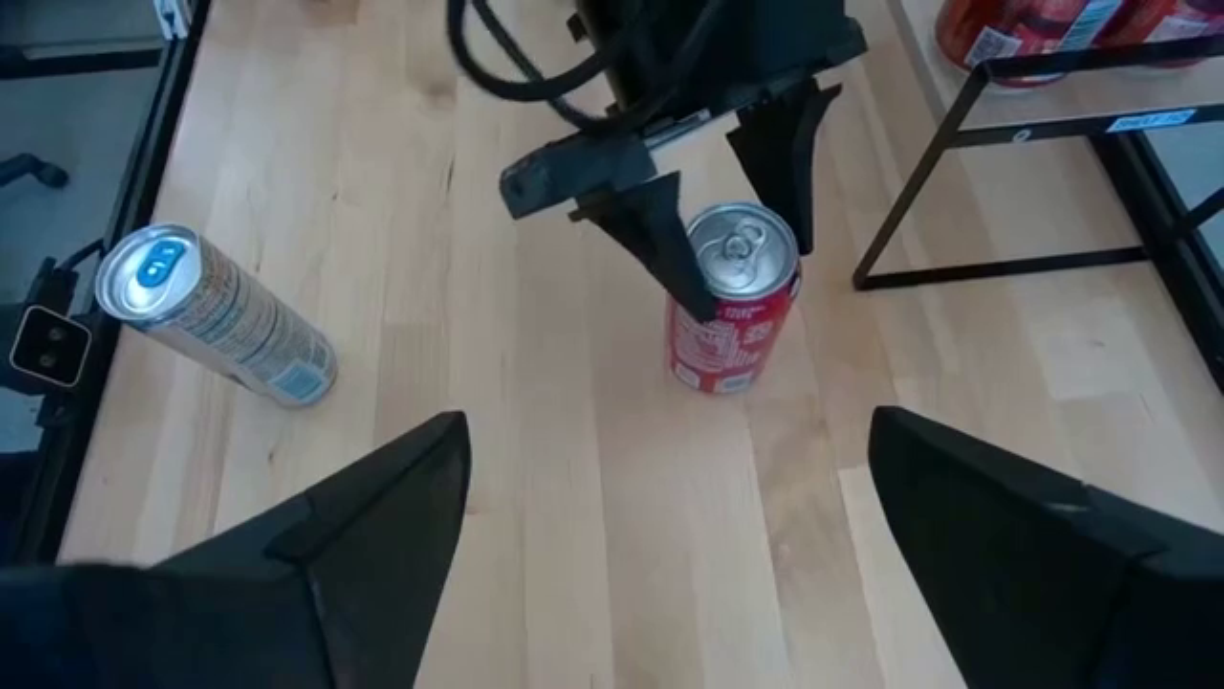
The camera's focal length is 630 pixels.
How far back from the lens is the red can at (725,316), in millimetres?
Roughly 305 mm.
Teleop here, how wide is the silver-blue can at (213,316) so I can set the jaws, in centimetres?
Around 5.0 cm across.
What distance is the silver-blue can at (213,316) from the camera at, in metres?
Approximately 0.299 m.
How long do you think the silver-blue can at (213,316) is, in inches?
I'd say 5.5 in.
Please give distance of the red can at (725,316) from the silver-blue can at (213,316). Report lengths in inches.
9.8 in or so.
